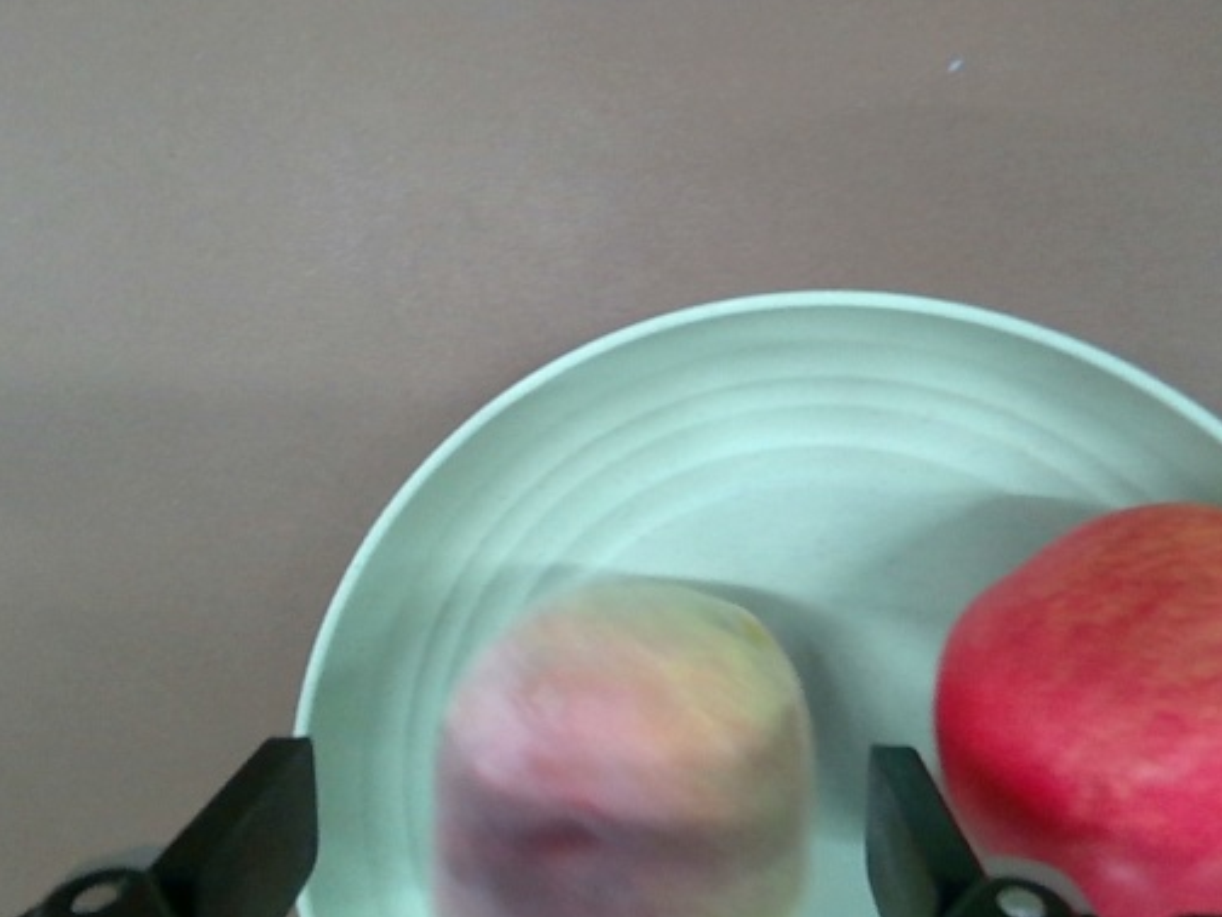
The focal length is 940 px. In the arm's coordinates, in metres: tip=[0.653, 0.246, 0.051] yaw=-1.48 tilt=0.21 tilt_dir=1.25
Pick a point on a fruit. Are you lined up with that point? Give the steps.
Fruit: at (624, 806)
Spot straight below the gripper: (599, 765)
Offset right in the image ≈ 0.007 m
Offset up in the image ≈ -0.004 m
Image right, in the arm's axes = (cos(yaw), sin(yaw)) = (cos(-1.48), sin(-1.48)) = (0.091, -0.996)
Image up, in the arm's axes = (-sin(yaw), cos(yaw)) = (0.996, 0.091)
Move = offset right × image right + offset up × image up = 0.007 × (0.091, -0.996) + (-0.004) × (0.996, 0.091) = (-0.003, -0.007) m
Goal = tip + move = (0.653, 0.246) + (-0.003, -0.007) = (0.650, 0.239) m
Length of the move = √((-0.003)² + (-0.007)²) = 0.008 m
Lined up (within 0.02 m)? 0.008 < 0.02, so yes
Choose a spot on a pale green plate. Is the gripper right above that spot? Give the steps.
Pale green plate: at (830, 457)
Spot straight below the gripper: (599, 765)
Offset right in the image ≈ 0.040 m
Offset up in the image ≈ 0.052 m
Image right, in the arm's axes = (cos(yaw), sin(yaw)) = (cos(-1.48), sin(-1.48)) = (0.091, -0.996)
Image up, in the arm's axes = (-sin(yaw), cos(yaw)) = (0.996, 0.091)
Move = offset right × image right + offset up × image up = 0.040 × (0.091, -0.996) + 0.052 × (0.996, 0.091) = (0.055, -0.035) m
Goal = tip + move = (0.653, 0.246) + (0.055, -0.035) = (0.708, 0.211) m
Length of the move = √(0.055² + (-0.035)²) = 0.065 m
Lined up (within 0.02 m)? 0.065 ≥ 0.02, so no
